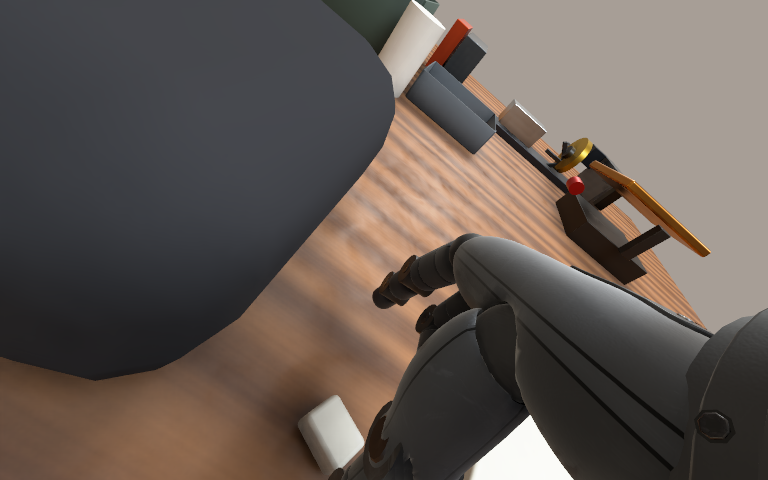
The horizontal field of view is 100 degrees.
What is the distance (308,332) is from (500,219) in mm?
405

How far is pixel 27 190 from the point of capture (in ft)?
0.22

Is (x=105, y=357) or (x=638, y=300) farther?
(x=105, y=357)

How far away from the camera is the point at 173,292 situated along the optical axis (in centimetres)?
8.7

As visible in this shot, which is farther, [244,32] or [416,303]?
[416,303]

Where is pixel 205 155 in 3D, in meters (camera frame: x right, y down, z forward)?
(-0.046, -0.022, 0.084)

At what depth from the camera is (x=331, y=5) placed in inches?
23.11

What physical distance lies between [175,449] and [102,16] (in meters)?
0.16

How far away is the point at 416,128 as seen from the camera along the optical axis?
1.831 feet

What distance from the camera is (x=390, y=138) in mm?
469

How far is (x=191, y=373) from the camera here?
0.16 m

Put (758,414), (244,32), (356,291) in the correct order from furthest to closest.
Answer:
(356,291) → (244,32) → (758,414)

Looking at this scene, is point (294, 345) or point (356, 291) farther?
point (356, 291)

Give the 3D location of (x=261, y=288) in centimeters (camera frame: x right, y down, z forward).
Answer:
(-5.1, 2.0, 13.4)

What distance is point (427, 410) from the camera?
8.4 cm

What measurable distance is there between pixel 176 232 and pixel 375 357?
0.17m

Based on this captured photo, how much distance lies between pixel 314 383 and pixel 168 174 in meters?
0.15

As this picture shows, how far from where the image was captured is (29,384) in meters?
0.13

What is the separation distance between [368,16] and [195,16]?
0.58 metres

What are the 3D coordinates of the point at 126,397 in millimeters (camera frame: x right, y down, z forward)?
(-111, 68, 140)

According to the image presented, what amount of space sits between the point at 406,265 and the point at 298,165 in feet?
0.28

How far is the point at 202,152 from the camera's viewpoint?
8.3 cm

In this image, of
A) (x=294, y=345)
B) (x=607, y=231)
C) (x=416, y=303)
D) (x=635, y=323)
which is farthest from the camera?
(x=607, y=231)
